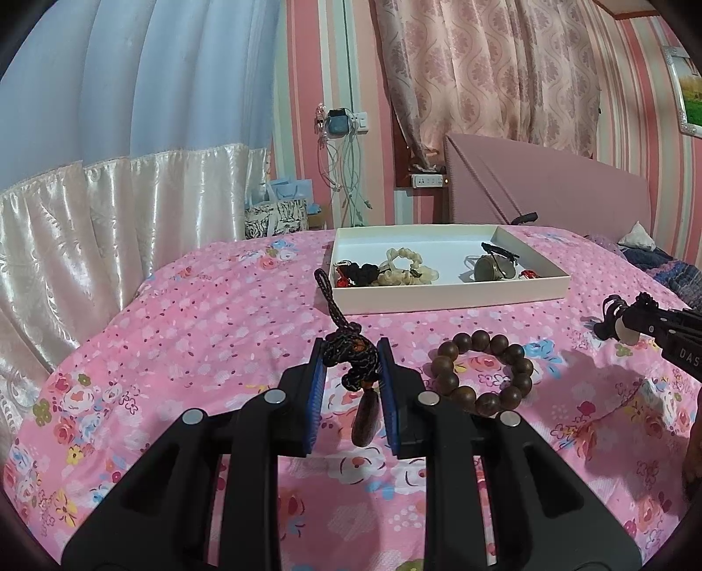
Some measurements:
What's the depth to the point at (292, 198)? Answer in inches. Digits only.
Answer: 43.6
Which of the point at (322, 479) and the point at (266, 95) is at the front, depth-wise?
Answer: point at (322, 479)
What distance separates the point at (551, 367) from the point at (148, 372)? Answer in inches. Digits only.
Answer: 15.0
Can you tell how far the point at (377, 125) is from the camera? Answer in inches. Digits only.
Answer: 41.5
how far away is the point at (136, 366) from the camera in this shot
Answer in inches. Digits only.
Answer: 8.2
